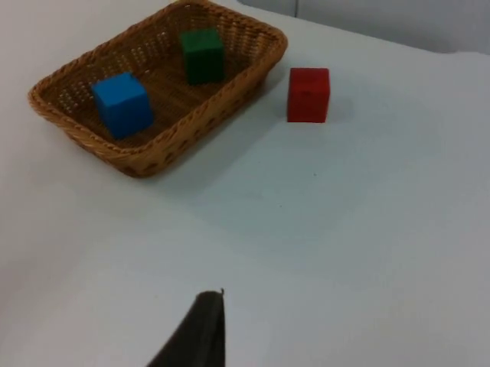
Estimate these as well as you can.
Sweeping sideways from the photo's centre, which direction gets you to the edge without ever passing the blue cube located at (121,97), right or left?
Right.
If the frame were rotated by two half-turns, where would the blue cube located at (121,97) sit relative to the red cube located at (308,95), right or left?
Left.
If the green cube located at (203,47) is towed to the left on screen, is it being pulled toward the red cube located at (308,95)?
No.
